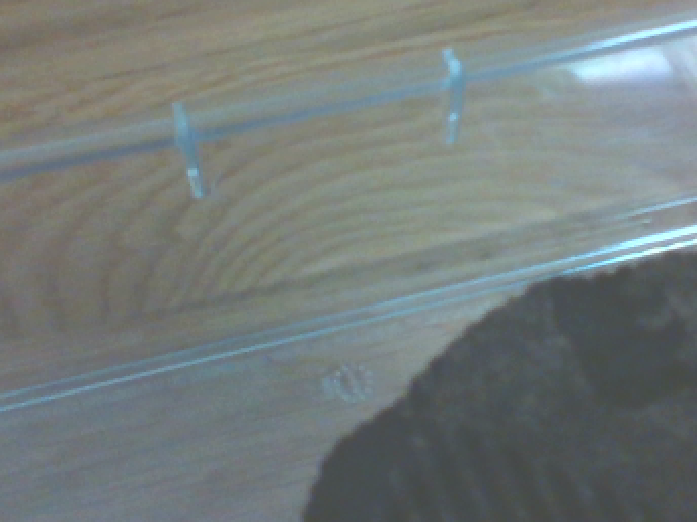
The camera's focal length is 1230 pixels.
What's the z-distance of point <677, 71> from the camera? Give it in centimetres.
Looking through the camera, point <677, 71> is about 25.9 cm away.

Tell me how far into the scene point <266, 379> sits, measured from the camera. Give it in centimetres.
Along the camera's viewing axis, point <266, 379> is 23.4 cm out.

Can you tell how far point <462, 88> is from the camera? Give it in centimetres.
Looking through the camera, point <462, 88> is about 25.5 cm away.

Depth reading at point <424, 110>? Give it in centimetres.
The camera's distance to point <424, 110> comes out to 25.4 cm.

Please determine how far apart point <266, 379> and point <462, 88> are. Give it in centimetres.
The actual distance between point <266, 379> and point <462, 88> is close to 7.4 cm.

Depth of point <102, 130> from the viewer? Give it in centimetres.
The camera sees point <102, 130> at a depth of 24.8 cm.

